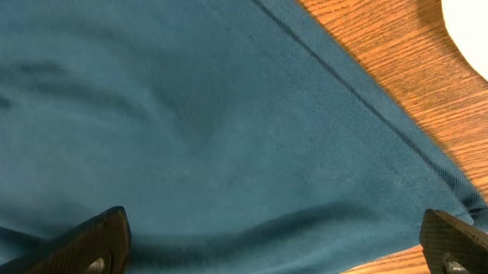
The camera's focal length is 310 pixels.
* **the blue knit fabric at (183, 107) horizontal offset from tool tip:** 68 mm to the left
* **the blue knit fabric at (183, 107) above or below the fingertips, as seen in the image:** above
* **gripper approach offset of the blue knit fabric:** 119 mm
